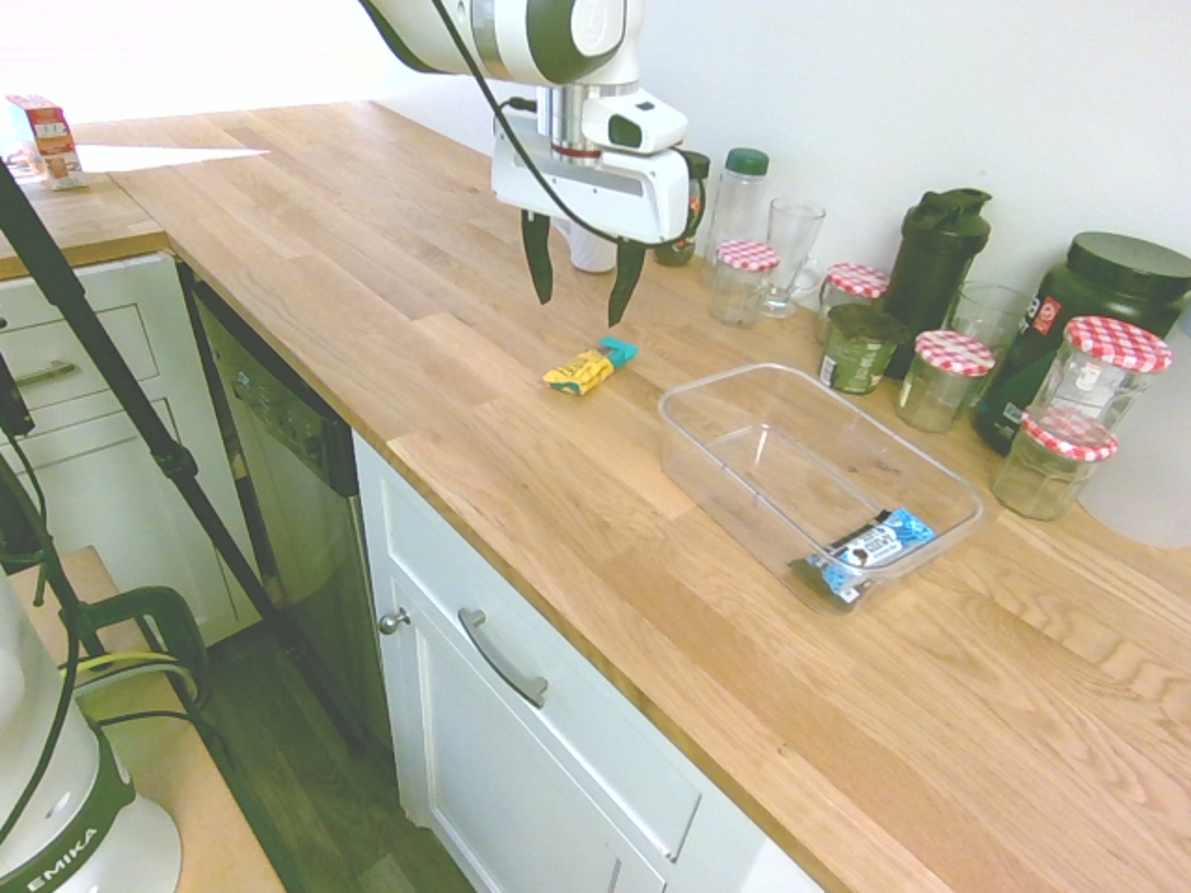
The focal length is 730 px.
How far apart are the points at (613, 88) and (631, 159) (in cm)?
5.6
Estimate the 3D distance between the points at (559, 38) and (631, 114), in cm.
11.1
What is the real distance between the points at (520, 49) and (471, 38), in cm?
4.0
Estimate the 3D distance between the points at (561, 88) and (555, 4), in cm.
11.2
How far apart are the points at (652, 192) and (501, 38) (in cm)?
17.4
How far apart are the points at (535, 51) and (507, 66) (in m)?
0.032
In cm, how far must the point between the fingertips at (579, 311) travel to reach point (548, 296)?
4.0
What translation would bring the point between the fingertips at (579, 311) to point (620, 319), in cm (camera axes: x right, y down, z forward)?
4.1, 1.2, -2.2
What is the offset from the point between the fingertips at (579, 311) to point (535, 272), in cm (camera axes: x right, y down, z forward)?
-4.5, -3.9, -0.5
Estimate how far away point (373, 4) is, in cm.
51.7
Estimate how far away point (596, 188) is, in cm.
64.4
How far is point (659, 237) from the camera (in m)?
0.630
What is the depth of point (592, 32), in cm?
50.5
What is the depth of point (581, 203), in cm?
65.9
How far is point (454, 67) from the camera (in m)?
0.547
